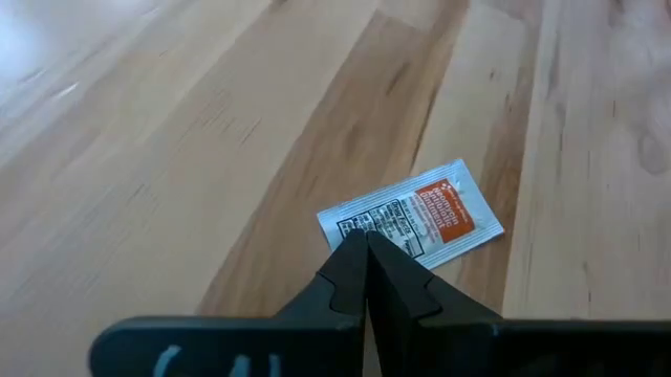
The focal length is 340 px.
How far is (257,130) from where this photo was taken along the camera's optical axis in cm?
11.4

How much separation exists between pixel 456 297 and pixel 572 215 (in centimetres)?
9.2

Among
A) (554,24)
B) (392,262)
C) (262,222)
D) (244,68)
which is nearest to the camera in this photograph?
(392,262)

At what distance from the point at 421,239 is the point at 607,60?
0.156 metres

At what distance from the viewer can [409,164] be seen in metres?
0.121

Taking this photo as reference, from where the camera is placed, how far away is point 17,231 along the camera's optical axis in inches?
3.42

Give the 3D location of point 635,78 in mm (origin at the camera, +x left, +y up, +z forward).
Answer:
(-154, 59, 174)

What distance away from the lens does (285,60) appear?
0.129 metres

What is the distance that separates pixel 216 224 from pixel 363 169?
0.051 m

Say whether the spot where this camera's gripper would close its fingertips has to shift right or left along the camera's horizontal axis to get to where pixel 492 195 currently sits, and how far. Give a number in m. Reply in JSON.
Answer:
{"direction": "right", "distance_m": 0.046}

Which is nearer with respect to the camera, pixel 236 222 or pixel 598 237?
pixel 236 222

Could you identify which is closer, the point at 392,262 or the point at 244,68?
the point at 392,262

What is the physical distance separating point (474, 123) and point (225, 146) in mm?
96

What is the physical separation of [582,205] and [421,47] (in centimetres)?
9.2

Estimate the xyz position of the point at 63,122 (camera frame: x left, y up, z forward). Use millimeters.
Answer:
(83, 21, 101)

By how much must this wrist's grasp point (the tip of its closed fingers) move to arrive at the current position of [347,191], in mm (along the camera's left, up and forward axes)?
(7, 19, 2)

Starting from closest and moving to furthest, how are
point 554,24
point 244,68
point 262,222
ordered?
1. point 262,222
2. point 244,68
3. point 554,24

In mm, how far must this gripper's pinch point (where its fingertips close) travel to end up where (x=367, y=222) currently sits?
9

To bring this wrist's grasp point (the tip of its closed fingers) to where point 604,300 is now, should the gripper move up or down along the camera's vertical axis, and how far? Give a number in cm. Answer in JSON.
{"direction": "down", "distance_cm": 1.8}

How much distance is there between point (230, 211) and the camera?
0.101m

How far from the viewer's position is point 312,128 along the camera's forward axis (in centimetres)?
11.9

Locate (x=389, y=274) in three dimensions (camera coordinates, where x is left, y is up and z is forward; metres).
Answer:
(-0.012, -0.018, 0.075)

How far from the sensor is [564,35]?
17.7cm

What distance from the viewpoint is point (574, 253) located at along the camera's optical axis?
12.0 centimetres

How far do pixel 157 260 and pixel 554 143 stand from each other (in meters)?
0.153

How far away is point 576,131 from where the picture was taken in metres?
0.147

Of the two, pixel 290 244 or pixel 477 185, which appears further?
pixel 477 185
